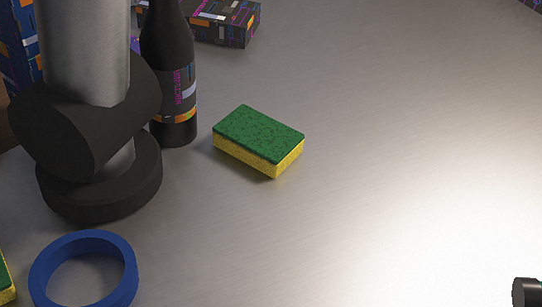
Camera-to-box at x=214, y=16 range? ~82.0 centimetres
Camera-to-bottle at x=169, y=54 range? ~56.5 centimetres
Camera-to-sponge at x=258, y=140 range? ~63.5 centimetres
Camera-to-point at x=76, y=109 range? ~47.7 centimetres
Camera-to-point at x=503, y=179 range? ~65.8 centimetres
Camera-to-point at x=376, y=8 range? ~95.4 centimetres
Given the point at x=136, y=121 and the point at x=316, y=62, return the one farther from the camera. The point at x=316, y=62
